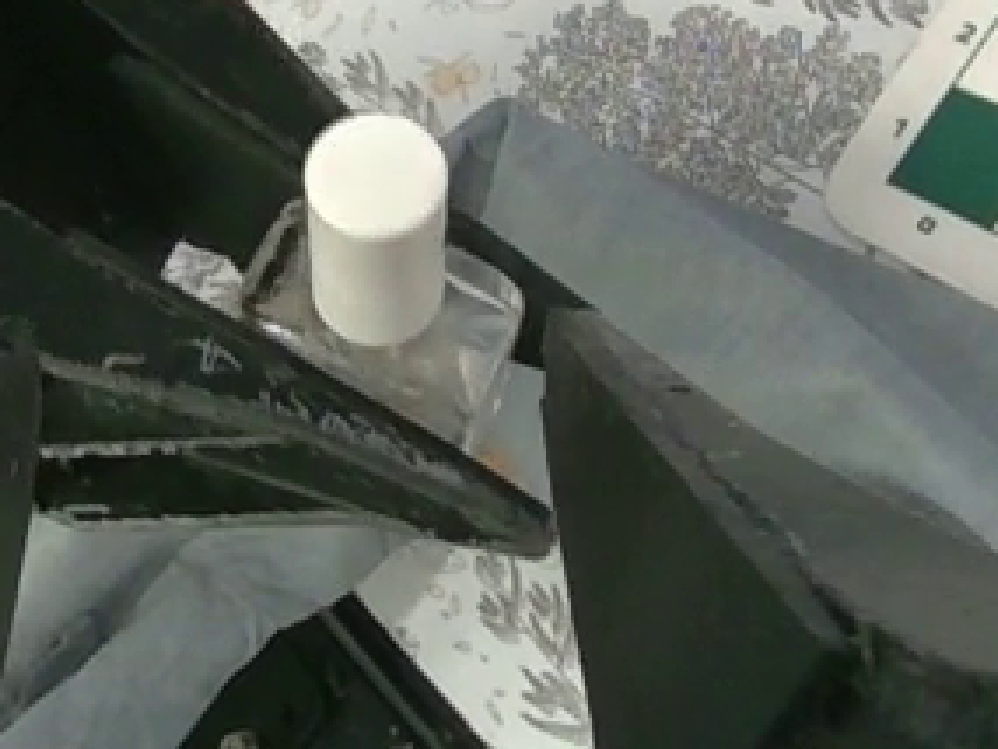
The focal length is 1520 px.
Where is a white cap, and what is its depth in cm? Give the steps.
Location: (376, 162)
Edges: (309, 231), (442, 231)
Apparent size = 442 − 309 = 133 px
Physical size ≈ 1.4 cm
Depth = focal length × physical size ÷ apparent size = 1520 × 1.4 ÷ 133 = 16.0 cm
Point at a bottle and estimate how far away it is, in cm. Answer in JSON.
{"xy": [369, 295], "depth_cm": 17.4}
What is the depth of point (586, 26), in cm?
57.3
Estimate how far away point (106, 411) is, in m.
0.193
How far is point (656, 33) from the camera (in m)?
0.553
